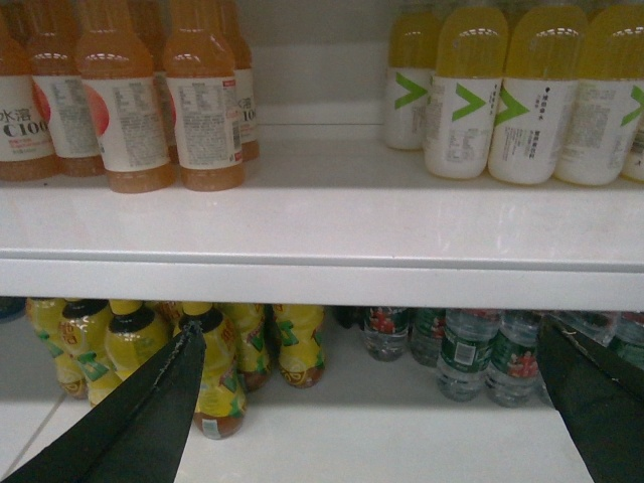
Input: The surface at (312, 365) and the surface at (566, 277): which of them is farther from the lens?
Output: the surface at (312, 365)
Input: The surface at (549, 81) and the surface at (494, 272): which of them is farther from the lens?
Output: the surface at (549, 81)
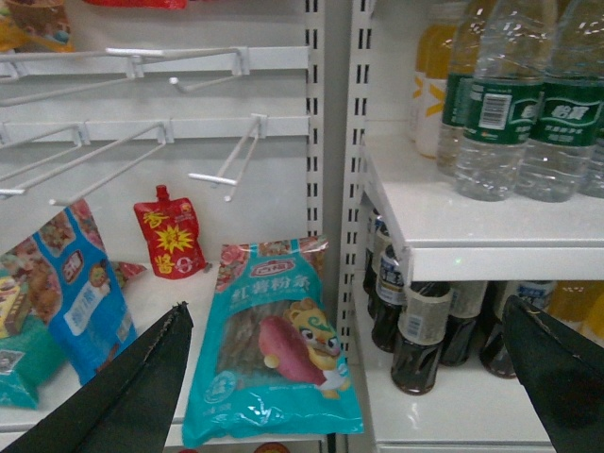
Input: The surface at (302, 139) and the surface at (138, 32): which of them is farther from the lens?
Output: the surface at (302, 139)
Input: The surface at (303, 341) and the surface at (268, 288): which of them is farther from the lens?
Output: the surface at (268, 288)
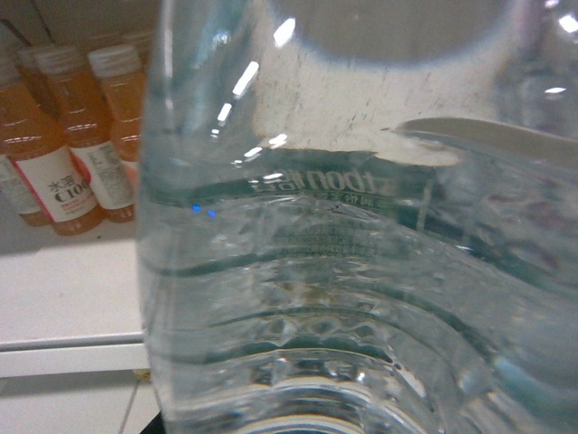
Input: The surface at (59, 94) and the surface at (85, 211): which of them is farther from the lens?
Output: the surface at (85, 211)
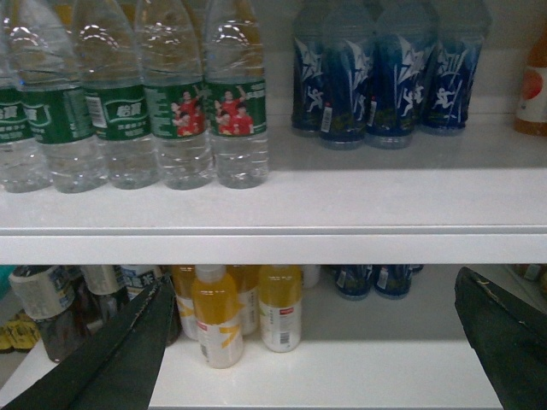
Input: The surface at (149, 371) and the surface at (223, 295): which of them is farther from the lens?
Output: the surface at (223, 295)
